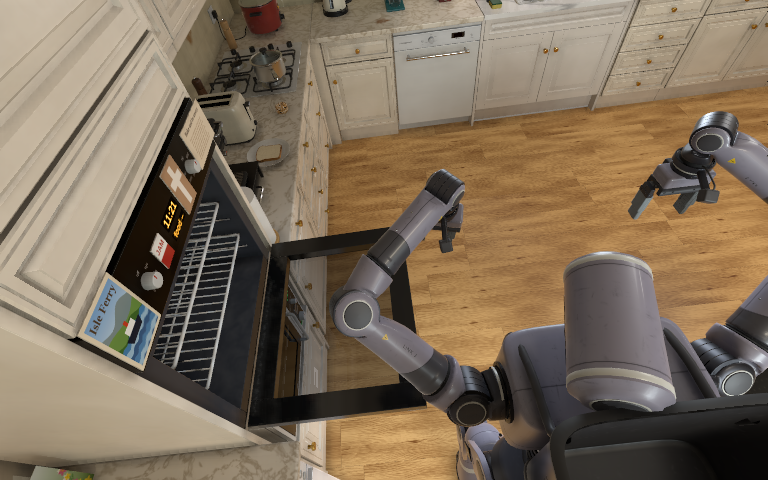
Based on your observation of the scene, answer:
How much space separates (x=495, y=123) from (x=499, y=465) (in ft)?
8.93

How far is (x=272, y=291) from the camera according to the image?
1.13 m

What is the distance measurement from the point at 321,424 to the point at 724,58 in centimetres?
376.2

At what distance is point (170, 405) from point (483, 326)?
166.5 centimetres

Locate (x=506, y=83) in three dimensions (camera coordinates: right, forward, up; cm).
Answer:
(93.4, 280.9, 119.3)

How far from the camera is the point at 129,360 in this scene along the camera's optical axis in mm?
540

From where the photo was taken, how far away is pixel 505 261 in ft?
7.41

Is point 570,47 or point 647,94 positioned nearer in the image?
point 570,47

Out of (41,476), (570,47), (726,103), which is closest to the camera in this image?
(41,476)

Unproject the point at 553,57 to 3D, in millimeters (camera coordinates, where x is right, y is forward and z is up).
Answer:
(1231, 2675, 1325)

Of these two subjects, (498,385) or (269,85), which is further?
(269,85)

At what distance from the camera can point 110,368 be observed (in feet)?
1.71

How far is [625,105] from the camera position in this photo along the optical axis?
3066mm

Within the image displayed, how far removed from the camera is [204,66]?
2182 millimetres

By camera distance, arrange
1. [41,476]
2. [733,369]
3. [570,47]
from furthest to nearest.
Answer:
[570,47] → [41,476] → [733,369]

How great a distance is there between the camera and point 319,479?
1187 millimetres

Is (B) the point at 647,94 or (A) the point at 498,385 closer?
(A) the point at 498,385

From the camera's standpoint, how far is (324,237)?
123.5cm

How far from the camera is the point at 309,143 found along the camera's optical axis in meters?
2.12

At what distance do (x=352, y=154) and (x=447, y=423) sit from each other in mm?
2091

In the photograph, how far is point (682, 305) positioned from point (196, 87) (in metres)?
2.81

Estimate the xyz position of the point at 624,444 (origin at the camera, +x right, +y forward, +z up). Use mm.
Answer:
(446, 683, -379)

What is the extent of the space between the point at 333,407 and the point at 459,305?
132.8 cm
